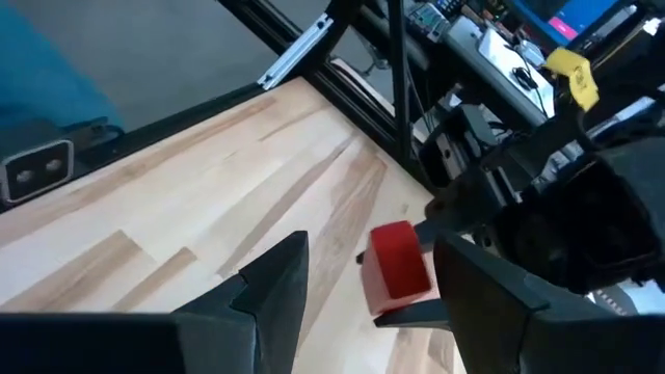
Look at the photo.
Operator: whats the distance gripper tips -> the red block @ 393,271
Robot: About 0.011 meters.
